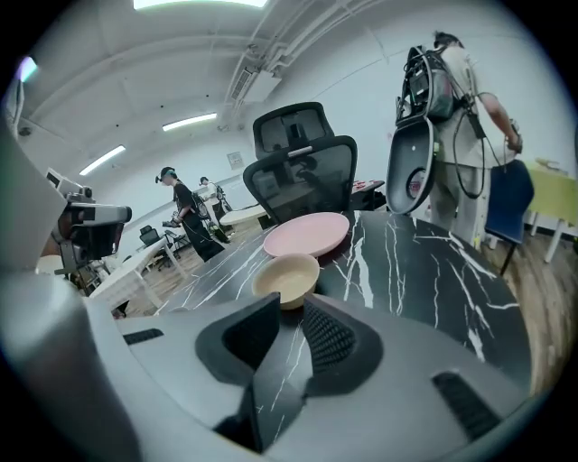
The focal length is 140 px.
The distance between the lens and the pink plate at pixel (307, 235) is 0.41 m.
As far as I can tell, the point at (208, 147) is 3.52 m from the camera.
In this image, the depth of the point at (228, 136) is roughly 3.77 m.
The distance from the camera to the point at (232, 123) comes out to 3.59 m.
